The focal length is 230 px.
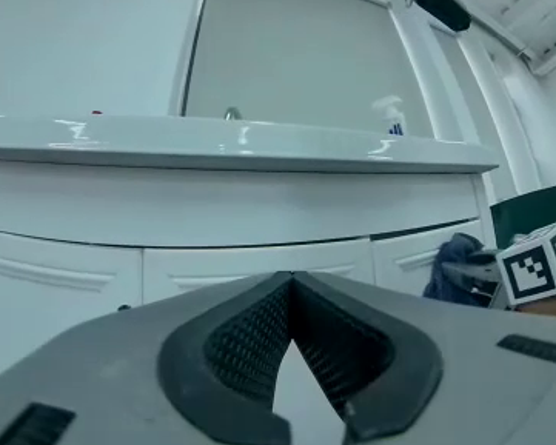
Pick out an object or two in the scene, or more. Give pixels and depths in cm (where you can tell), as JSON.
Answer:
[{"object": "cloth", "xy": [442, 287], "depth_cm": 32.2}, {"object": "cabinet", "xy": [50, 273]}]

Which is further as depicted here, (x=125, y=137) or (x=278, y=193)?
(x=278, y=193)

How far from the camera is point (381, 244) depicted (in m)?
0.33

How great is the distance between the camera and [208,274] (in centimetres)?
26.7

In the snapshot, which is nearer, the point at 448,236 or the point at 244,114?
the point at 448,236

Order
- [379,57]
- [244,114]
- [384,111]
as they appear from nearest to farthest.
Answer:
[384,111], [244,114], [379,57]

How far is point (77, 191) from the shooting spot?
9.10 inches

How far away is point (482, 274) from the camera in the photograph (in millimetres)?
264

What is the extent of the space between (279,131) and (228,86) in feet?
2.99

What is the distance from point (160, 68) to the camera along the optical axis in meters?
0.71

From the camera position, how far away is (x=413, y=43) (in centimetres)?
127.0

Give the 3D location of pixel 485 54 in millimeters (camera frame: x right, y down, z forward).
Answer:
(2157, -1559, 1442)

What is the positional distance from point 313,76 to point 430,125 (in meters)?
0.88

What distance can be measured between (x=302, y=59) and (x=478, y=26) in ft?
8.54

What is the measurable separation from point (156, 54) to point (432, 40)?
6.295ft

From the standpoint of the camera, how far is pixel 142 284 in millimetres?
247

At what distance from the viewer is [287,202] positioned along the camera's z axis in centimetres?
29.8

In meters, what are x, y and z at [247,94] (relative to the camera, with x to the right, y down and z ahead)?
(-0.153, -0.599, 0.982)
